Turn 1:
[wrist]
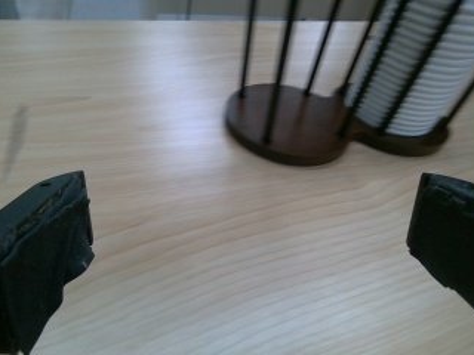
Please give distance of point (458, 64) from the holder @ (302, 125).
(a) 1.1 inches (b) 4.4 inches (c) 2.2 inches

b

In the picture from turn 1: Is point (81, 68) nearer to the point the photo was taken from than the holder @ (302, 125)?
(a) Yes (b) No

b

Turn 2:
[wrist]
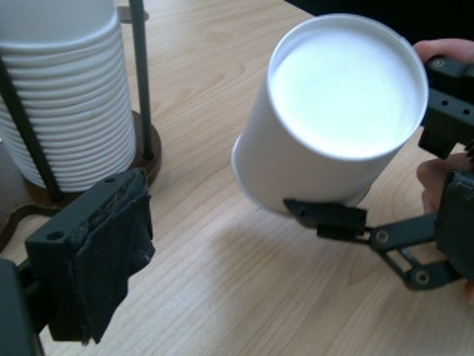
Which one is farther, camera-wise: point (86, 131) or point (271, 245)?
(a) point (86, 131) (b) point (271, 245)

b

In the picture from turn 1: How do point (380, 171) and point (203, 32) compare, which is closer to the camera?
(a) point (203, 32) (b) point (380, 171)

b

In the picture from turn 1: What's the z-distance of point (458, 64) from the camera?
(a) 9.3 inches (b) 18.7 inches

a

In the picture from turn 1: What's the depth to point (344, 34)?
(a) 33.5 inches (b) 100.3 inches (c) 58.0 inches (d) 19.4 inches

d

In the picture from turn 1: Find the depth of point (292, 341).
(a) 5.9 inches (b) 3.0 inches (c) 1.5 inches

a

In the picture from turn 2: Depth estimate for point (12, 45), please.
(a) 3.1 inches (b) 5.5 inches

b

